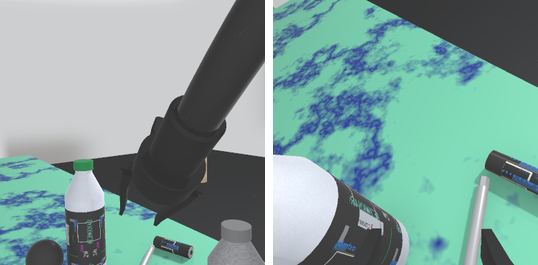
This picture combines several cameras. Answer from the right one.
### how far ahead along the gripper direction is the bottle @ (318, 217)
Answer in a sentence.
Projected onto the approach axis, the distance from the fingertips to the bottle @ (318, 217) comes to 6 mm.

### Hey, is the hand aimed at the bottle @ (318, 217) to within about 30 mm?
no

